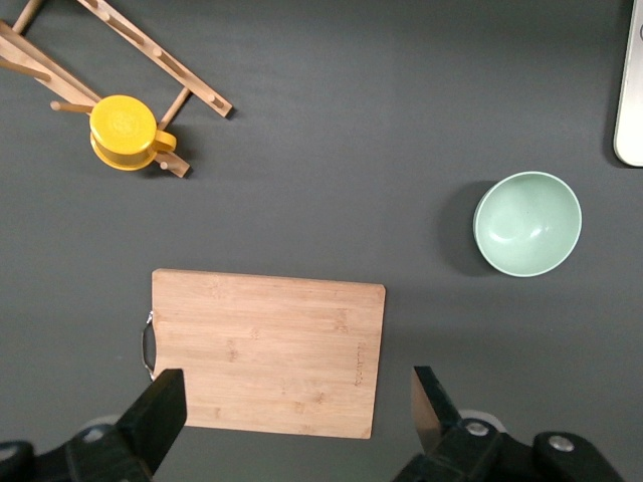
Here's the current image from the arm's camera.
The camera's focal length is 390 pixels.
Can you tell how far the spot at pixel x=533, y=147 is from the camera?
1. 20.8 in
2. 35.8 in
1
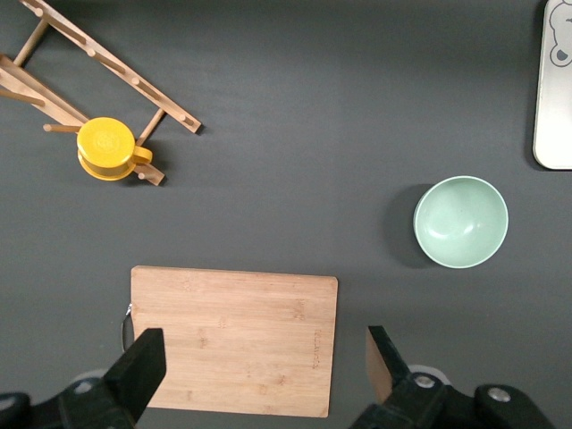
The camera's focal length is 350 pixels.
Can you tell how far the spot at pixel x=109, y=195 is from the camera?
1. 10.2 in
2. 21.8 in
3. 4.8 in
2
